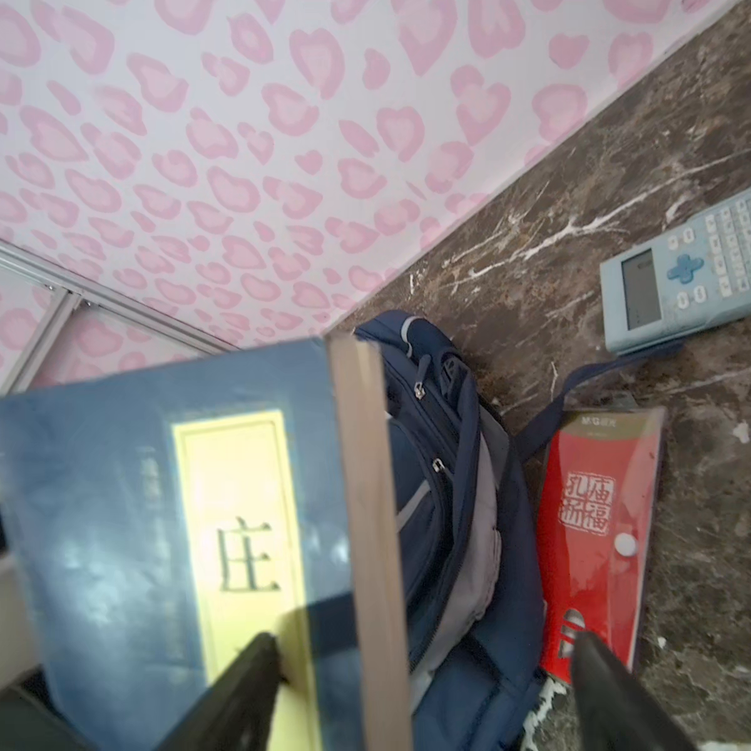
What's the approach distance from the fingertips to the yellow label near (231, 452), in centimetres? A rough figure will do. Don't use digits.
two centimetres
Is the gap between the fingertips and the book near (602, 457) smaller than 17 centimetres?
no
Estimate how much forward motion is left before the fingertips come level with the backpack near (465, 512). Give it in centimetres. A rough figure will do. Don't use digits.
sixteen centimetres
